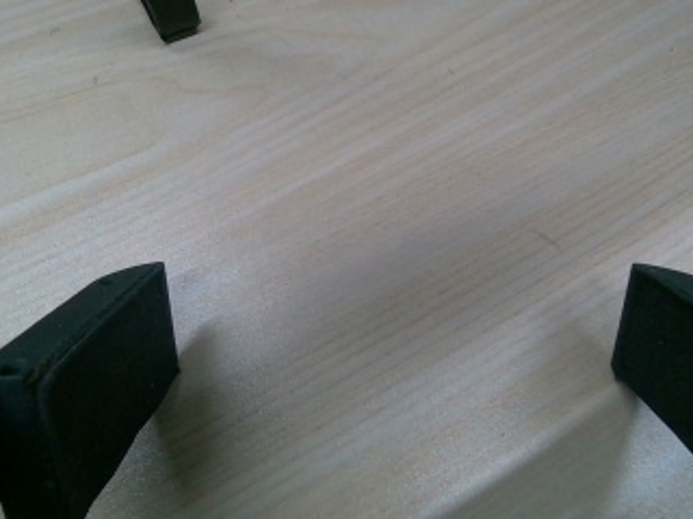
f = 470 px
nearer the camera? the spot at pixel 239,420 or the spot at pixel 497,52 The spot at pixel 239,420
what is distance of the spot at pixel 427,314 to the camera 10.3 centimetres
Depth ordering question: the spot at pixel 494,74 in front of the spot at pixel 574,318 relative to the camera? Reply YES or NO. NO
